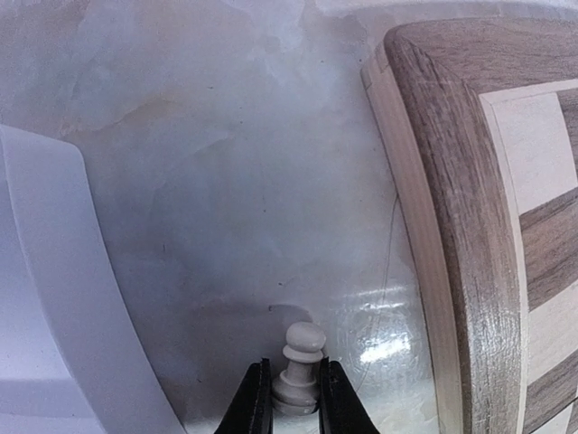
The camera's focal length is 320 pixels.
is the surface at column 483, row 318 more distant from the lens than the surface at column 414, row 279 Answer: No.
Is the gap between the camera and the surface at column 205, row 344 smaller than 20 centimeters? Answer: Yes.
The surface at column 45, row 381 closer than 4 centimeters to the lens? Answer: No.
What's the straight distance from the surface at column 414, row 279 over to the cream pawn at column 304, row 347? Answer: 4.0 centimeters.
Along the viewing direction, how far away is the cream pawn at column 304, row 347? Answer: 8.7 centimeters.
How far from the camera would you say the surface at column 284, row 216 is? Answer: 9.2 centimeters.
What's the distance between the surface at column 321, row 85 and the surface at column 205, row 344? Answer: 8.8 centimeters.
